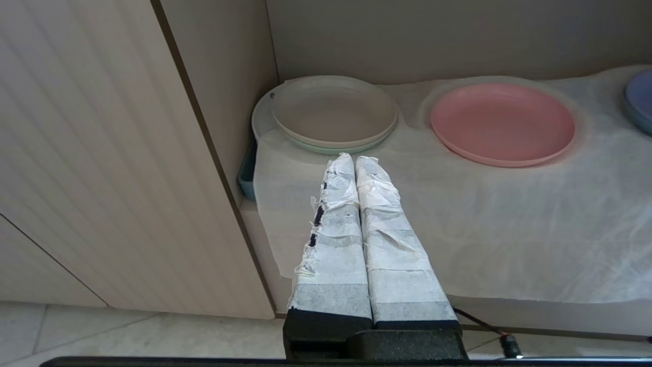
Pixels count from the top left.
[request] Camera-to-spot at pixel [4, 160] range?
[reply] 411 millimetres
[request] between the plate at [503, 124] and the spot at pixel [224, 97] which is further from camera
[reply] The plate at [503, 124]
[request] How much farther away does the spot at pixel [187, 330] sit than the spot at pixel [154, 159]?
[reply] 396 millimetres
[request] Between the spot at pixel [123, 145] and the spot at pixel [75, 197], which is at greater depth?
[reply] The spot at pixel [75, 197]
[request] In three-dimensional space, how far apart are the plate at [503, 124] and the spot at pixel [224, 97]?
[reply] 399 millimetres
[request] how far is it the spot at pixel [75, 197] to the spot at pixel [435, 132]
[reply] 516 millimetres
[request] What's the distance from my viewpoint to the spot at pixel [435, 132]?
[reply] 473 millimetres
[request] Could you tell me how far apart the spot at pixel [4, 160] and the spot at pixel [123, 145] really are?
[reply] 180 millimetres
